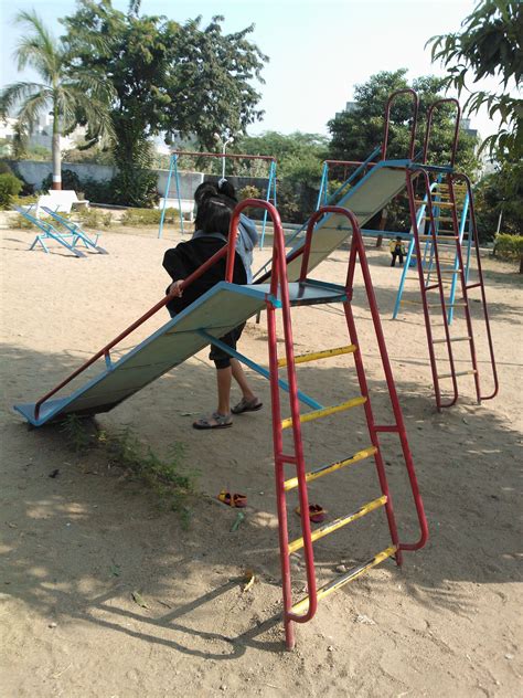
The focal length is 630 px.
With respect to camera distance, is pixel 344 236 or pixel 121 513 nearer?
pixel 121 513

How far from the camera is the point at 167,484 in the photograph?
3377 mm

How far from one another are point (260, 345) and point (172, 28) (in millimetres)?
26002

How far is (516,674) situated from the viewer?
7.34 feet

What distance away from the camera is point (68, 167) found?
28.4m

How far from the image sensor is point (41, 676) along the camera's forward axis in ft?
6.82

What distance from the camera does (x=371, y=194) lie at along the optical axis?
4.81 metres

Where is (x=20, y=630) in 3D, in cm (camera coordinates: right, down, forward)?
(-88, 102, 228)

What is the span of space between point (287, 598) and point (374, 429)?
33.7 inches

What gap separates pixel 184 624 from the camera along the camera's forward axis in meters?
2.39

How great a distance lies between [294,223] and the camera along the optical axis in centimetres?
2492

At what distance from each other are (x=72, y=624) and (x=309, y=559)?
933 mm

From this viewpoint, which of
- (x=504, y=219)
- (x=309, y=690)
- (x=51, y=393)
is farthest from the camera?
(x=504, y=219)

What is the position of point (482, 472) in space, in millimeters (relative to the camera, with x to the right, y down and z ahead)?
(1382, 769, 3912)

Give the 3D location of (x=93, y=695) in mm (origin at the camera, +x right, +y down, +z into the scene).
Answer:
(-543, 1117, 2021)

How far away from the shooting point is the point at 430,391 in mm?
5473

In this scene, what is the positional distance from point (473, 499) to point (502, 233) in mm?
17770

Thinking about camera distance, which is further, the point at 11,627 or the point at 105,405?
the point at 105,405

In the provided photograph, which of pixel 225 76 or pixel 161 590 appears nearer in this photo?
pixel 161 590

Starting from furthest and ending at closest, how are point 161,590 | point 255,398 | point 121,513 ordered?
point 255,398
point 121,513
point 161,590

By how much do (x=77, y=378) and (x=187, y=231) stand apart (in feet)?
45.2

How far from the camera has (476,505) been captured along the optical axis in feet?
11.4

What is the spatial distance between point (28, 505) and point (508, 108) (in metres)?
3.15
